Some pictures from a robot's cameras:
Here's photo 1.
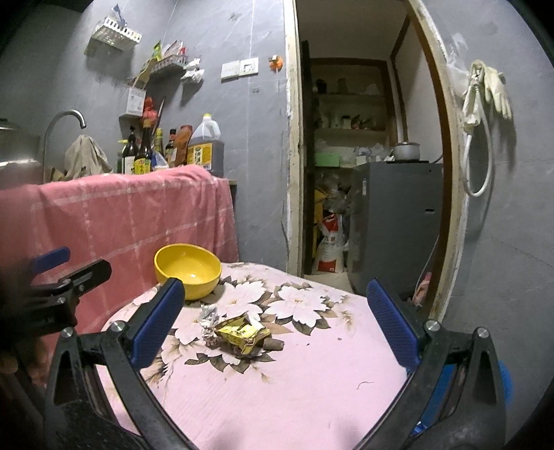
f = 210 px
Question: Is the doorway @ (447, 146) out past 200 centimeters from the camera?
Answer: no

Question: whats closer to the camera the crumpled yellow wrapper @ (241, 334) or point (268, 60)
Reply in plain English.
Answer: It's the crumpled yellow wrapper @ (241, 334).

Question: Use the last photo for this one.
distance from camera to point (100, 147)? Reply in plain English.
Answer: The camera is 60.2 centimeters from point (100, 147).

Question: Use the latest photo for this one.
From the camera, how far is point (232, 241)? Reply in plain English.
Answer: It's 74.9 centimeters away.

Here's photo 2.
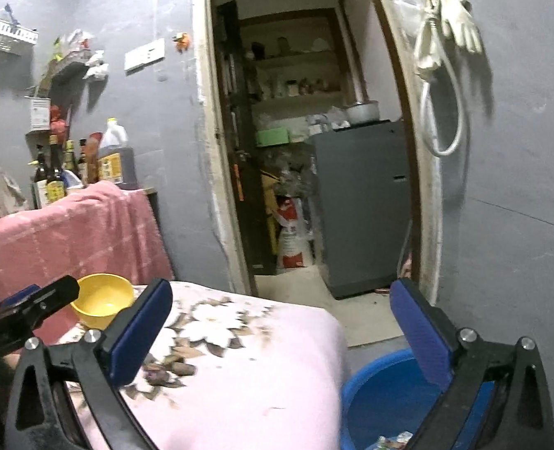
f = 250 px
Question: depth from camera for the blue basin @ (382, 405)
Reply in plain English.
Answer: 36.6 centimeters, roughly.

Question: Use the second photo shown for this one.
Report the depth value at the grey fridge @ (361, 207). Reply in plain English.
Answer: That's 113.8 centimeters.

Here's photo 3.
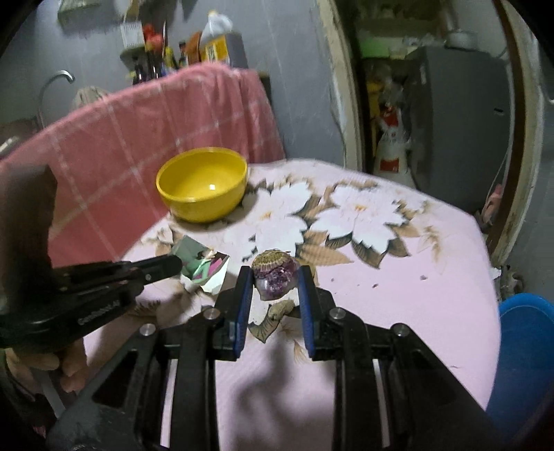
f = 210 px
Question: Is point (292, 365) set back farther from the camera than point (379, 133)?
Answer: no

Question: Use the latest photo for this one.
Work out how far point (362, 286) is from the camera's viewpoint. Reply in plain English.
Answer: About 17.8 centimeters.

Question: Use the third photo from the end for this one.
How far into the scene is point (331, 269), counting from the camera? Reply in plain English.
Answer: It's 166.6 centimeters away.

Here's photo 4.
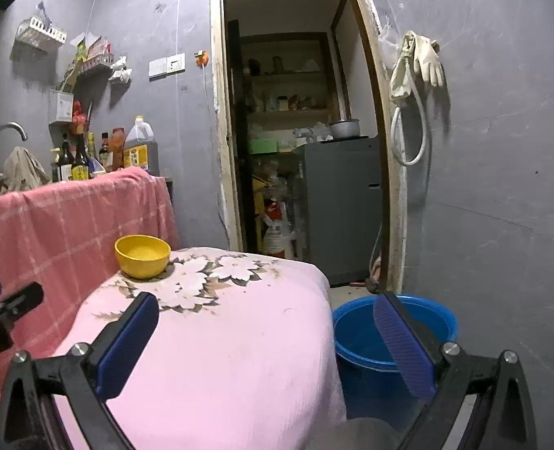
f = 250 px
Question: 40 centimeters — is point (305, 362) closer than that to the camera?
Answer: yes

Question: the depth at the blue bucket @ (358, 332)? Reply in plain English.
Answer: 54.1 centimeters or so.

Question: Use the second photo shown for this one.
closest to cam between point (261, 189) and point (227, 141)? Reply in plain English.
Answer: Closer: point (227, 141)

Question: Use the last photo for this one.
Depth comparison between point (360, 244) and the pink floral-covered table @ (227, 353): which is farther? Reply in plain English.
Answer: Point (360, 244) sits farther back.

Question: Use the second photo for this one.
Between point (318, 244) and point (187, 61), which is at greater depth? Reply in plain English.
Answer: Probably point (318, 244).

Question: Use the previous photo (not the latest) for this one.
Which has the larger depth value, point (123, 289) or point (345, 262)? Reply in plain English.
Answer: I think point (345, 262).

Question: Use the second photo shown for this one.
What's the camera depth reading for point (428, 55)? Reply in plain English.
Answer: Point (428, 55) sits about 52.0 centimeters away.

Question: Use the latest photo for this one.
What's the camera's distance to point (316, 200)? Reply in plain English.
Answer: Roughly 133.7 centimeters.

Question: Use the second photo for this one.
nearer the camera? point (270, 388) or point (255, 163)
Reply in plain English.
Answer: Looks like point (270, 388).

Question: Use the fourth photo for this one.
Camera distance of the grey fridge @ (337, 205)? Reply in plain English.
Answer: Its depth is about 135.0 centimeters.

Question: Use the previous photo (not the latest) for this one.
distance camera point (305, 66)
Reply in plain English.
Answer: Approximately 51.2 centimeters.

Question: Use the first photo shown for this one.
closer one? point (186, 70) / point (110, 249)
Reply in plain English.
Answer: Point (110, 249).

